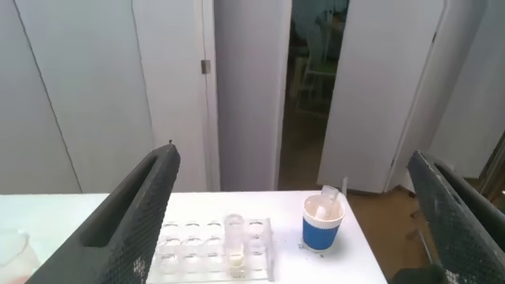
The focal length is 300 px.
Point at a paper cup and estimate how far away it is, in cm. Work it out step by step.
Location: (321, 229)
Endpoints: (303, 218), (338, 229)
Size in pixels = sqrt((338 - 303)**2 + (229 - 218)**2) = 37 px
Actual size ~ 6.5 cm
Depth = focal length * actual size / size in pixels = 300 * 6.5 / 37 = 52.7 cm
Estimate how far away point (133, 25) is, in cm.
111.6
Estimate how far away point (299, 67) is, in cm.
275.1
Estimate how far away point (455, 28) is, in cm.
134.2
